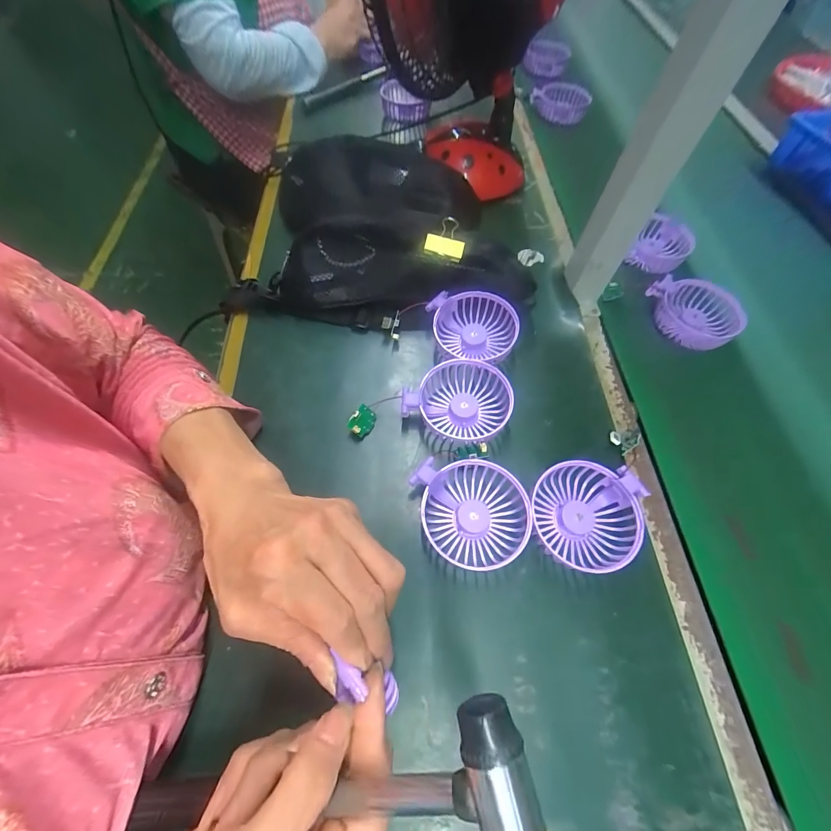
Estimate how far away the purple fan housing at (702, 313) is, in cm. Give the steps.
Edges: (653, 317), (747, 317)
True span ≈ 11.0 cm
Apparent span = 747 - 653 = 94 px
Focal length ≈ 370 px
Depth = focal length × true span / apparent span = 370 × 11.0 / 94 = 43.3 cm
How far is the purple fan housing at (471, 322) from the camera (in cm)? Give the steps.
Edges: (432, 327), (520, 327)
True span ≈ 9.8 cm
Apparent span = 520 - 432 = 88 px
Depth = focal length × true span / apparent span = 370 × 9.8 / 88 = 41.2 cm
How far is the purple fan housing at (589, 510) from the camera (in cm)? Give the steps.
Edges: (532, 516), (644, 517)
True span ≈ 9.6 cm
Apparent span = √((644 - 532)² + (517 - 516)²) = 112 px
Depth = focal length × true span / apparent span = 370 × 9.6 / 112 = 31.7 cm
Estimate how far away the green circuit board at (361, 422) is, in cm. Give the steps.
Edges: (371, 409), (352, 435)
True span ≈ 3.3 cm
Apparent span = √((371 - 352)² + (435 - 409)²) = 32 px
Depth = focal length × true span / apparent span = 370 × 3.3 / 32 = 38.2 cm
